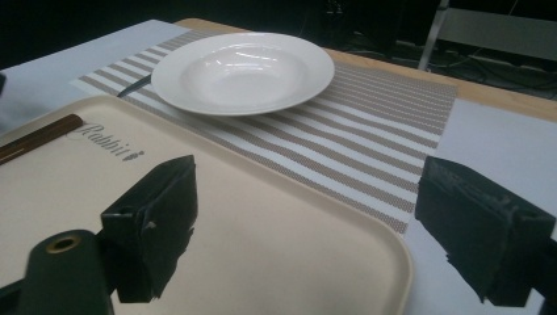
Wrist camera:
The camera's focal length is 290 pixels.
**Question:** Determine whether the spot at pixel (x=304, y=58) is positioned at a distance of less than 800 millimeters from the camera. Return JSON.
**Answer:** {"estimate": true}

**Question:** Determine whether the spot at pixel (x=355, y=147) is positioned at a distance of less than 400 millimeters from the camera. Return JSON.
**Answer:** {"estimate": true}

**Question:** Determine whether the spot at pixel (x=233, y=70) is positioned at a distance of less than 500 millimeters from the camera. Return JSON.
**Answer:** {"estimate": true}

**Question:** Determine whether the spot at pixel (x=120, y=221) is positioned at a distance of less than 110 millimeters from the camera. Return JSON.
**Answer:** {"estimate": true}

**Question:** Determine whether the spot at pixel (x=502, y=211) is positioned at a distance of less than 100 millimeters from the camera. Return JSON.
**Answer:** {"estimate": true}

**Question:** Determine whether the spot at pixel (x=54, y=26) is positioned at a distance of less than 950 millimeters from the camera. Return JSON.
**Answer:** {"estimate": true}

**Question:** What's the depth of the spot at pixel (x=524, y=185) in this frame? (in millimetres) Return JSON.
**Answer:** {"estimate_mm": 242}

